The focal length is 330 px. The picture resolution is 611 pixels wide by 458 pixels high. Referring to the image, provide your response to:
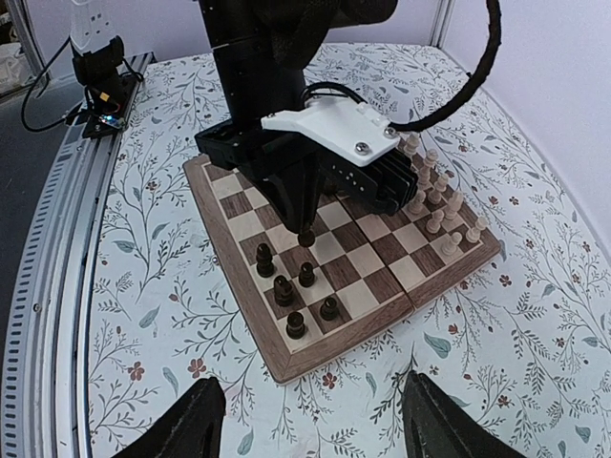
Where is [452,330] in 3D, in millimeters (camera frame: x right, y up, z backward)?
(151, -107, -301)

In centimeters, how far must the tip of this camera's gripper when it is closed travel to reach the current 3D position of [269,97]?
16.7

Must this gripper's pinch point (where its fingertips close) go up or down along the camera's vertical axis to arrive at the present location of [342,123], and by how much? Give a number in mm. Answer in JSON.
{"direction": "up", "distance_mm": 110}

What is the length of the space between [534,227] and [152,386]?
1.658 feet

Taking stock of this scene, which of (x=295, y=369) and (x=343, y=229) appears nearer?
(x=295, y=369)

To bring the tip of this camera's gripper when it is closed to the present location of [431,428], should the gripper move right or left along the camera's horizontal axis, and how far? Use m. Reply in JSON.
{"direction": "right", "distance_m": 0.032}

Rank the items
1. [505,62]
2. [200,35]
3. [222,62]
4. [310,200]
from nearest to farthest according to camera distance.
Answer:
[222,62], [310,200], [505,62], [200,35]

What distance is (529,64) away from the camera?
0.474 meters

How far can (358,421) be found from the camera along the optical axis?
251 millimetres

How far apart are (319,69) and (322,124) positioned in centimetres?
47.7

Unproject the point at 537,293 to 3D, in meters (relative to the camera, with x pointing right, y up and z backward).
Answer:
(0.282, -0.082, -0.325)

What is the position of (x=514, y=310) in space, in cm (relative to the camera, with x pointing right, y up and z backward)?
(23.7, -9.6, -31.3)

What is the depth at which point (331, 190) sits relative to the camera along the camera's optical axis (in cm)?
35.5

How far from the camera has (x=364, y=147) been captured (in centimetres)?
16.2

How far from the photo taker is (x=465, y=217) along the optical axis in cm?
35.5

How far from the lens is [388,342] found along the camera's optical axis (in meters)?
0.295

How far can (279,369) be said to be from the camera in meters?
0.254

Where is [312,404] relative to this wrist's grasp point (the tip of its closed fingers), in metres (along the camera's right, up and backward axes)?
(0.004, -0.105, -0.166)

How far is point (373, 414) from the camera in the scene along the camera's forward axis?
25.4 cm

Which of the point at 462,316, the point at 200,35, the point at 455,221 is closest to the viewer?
the point at 462,316

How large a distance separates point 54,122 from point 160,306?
0.484 m

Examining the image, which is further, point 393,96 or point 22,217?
point 393,96

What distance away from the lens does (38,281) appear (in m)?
0.303

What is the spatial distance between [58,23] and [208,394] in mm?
838

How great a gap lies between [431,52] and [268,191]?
678 mm

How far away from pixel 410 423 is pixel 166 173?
0.414 meters
